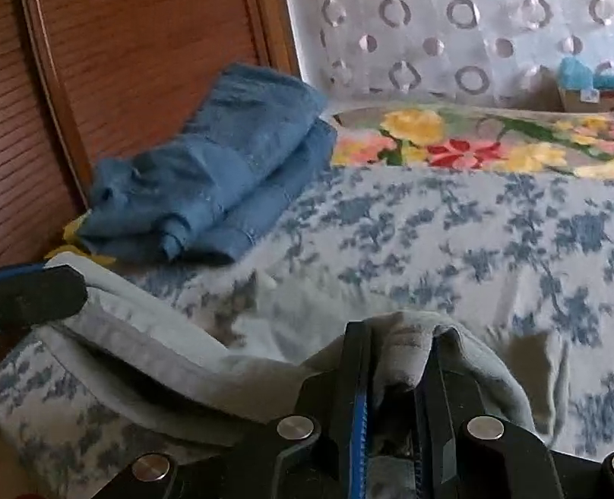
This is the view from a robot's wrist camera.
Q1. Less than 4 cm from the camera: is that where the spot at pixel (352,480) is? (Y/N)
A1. N

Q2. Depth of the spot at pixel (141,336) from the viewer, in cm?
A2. 15.6 cm

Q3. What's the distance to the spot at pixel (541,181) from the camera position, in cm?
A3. 44.2 cm

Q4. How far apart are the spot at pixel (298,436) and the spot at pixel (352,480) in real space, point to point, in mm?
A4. 13 mm

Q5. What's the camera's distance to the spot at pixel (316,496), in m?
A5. 0.069 m

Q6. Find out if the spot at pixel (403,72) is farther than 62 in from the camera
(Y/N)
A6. Y

